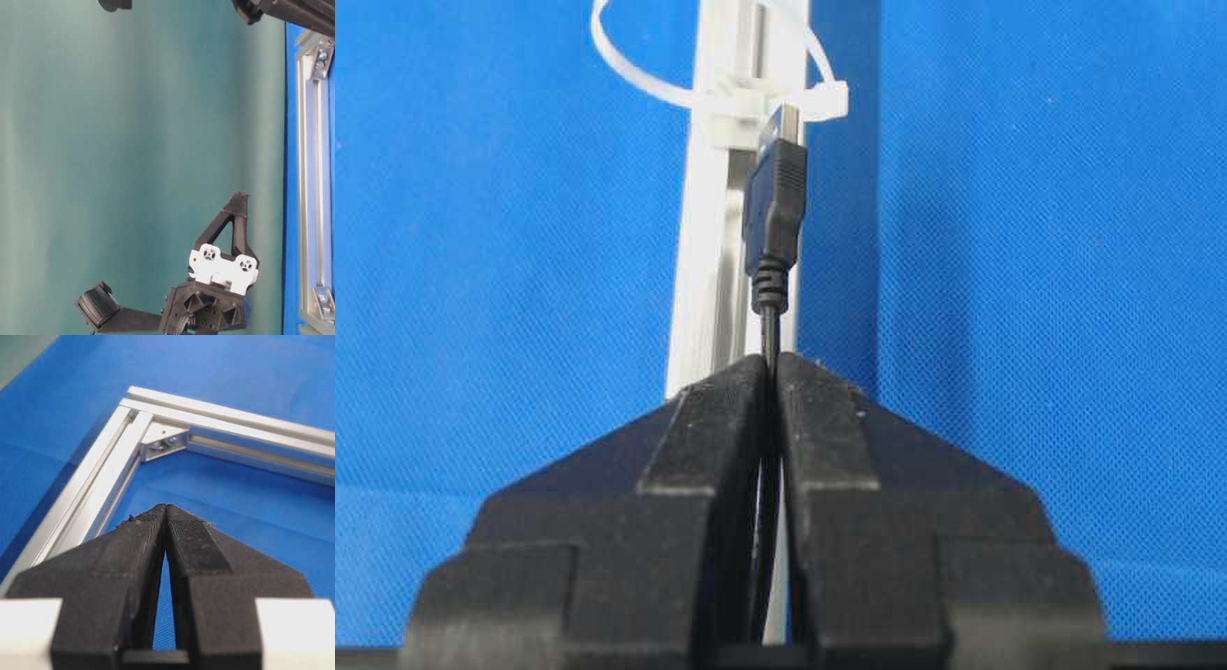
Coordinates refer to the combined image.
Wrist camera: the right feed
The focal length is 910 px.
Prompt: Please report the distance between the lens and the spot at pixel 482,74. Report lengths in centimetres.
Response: 26.6

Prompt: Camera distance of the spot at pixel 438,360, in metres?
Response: 0.233

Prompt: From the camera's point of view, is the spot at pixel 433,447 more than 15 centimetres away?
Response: yes

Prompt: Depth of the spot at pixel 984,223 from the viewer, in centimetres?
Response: 25.1

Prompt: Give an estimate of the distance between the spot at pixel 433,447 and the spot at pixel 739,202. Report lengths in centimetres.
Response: 9.7

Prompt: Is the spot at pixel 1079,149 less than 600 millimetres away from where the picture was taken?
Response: yes

